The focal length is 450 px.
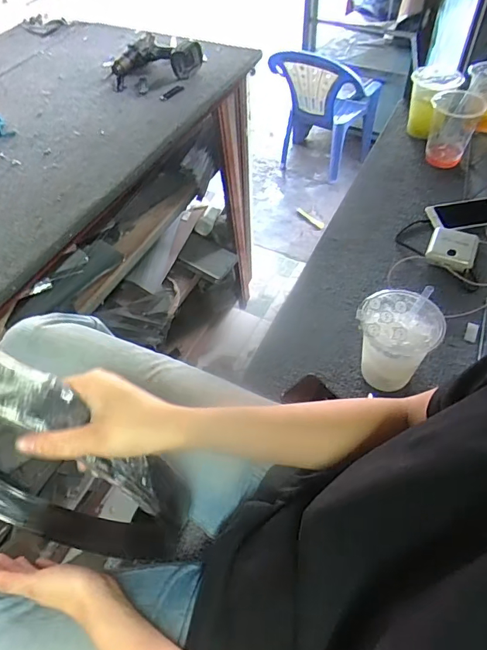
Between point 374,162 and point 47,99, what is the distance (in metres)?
0.93

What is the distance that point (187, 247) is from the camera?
63.45 inches

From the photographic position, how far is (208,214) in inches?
68.10

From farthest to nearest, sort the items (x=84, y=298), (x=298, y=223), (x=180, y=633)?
(x=298, y=223), (x=84, y=298), (x=180, y=633)

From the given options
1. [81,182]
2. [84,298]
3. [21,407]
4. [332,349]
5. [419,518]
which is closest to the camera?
[419,518]

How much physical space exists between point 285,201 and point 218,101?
5.383ft

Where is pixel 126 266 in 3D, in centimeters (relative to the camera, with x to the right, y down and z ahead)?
(-31.4, -15.6, 120.9)

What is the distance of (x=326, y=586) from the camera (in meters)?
0.32

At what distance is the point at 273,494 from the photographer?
45.1 cm

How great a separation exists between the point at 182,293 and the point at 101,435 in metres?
1.31

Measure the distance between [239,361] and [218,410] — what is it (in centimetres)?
172.8

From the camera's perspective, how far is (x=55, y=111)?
1.21 m

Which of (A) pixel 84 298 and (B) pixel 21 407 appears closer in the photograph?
(B) pixel 21 407

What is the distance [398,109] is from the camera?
1.31 m

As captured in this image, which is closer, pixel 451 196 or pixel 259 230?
pixel 451 196

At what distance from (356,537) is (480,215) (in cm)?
92.7

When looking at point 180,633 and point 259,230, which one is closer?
point 180,633

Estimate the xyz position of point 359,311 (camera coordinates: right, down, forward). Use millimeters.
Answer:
(172, -20, 672)

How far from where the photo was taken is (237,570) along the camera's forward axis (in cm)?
39.7

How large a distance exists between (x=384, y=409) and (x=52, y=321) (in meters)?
0.39

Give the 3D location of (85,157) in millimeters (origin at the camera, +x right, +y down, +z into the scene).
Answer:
(-368, -391, 1054)

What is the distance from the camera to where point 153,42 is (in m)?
1.34

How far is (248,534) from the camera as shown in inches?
16.60
